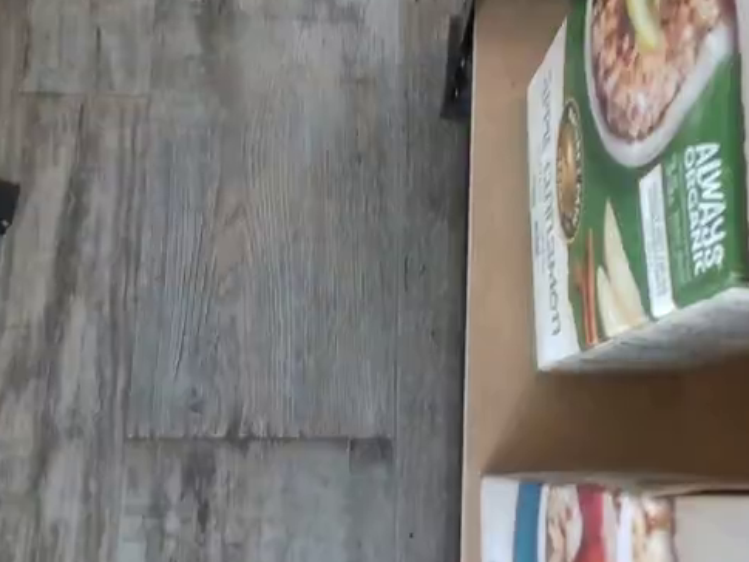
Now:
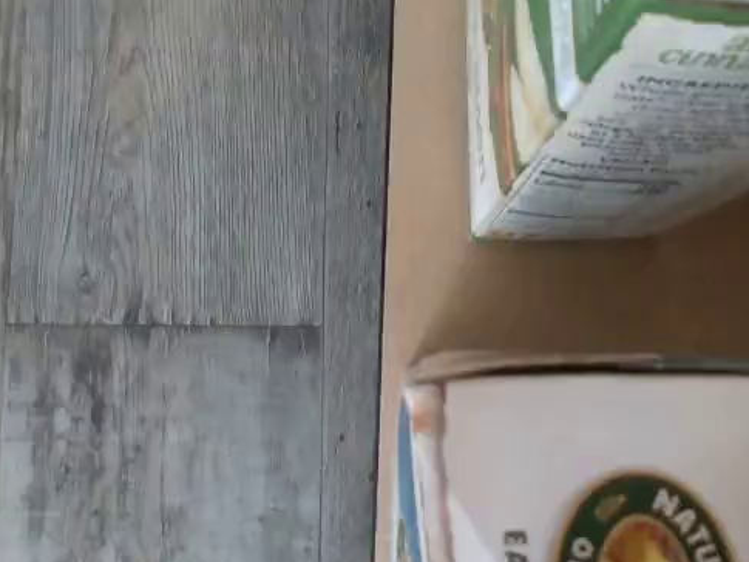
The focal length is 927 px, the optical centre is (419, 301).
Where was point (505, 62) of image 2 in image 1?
[591, 261]
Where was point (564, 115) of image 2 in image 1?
[656, 319]
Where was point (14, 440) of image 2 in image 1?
[130, 540]
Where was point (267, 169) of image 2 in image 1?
[347, 305]
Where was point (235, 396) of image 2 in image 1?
[320, 499]
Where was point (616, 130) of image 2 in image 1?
[690, 328]
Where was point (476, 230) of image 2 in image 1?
[543, 367]
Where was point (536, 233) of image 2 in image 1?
[592, 371]
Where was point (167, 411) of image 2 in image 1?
[262, 513]
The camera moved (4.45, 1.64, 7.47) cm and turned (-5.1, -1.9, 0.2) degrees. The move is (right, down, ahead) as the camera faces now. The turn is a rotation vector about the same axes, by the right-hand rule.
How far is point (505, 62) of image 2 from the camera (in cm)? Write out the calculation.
Same point in image 1: (591, 261)
Lens distortion: small
With the camera's turn undone = (591, 261) rotated by (5.1, 1.9, -0.2) degrees = (624, 177)
Parallax in x = 624 - 505 = 119 px
Pixels from centre = 624 - 419 = 205 px
Depth = (focal length · move right - pixels from centre · move ahead) / parallax = (927 · 4.45 - 205 · 7.47) / 119 = (4125.15 - 1531.35) / 119 = 2593.8 / 119 = 21.8 cm
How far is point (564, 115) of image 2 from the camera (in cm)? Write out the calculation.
Same point in image 1: (656, 319)
Lens distortion: small
With the camera's turn undone = (656, 319) rotated by (5.1, 1.9, -0.2) degrees = (690, 235)
Parallax in x = 690 - 564 = 126 px
Pixels from centre = 690 - 419 = 271 px
Depth = (focal length · move right - pixels from centre · move ahead) / parallax = (927 · 4.45 - 271 · 7.47) / 126 = (4125.15 - 2024.37) / 126 = 2100.78 / 126 = 16.7 cm
